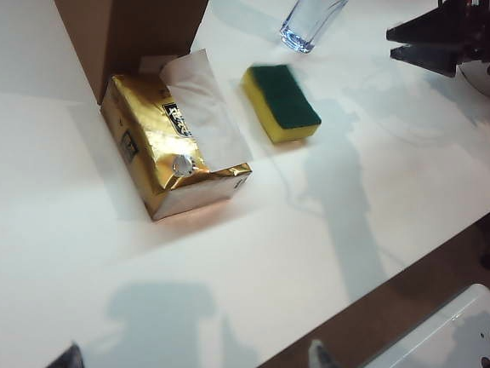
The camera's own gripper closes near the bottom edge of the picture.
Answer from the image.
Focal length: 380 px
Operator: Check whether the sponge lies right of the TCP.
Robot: Yes
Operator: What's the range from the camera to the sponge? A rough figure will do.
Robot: Approx. 49cm
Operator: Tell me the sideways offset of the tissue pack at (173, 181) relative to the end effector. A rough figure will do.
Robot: Left: 5cm
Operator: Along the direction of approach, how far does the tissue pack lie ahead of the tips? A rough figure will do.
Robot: Approx. 25cm
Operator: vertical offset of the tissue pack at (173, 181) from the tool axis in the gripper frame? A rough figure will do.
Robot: Down: 7cm
